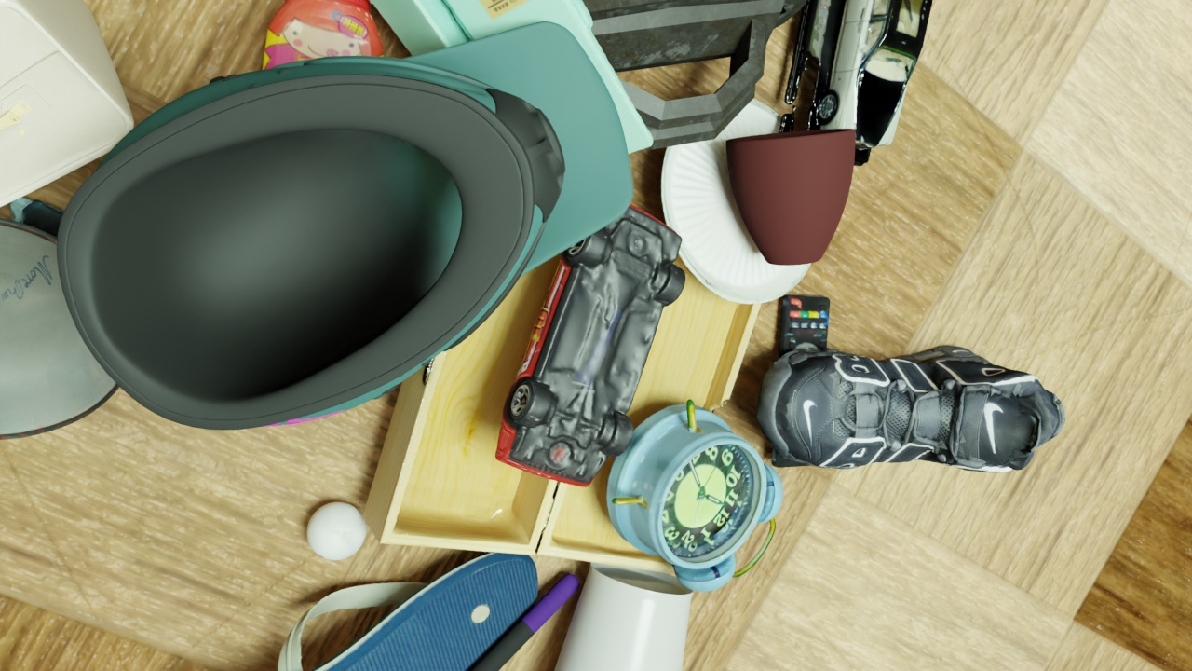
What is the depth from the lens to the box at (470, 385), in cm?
62.5
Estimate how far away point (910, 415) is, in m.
0.60
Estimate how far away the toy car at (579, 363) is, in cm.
56.5
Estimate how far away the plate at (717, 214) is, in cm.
63.9
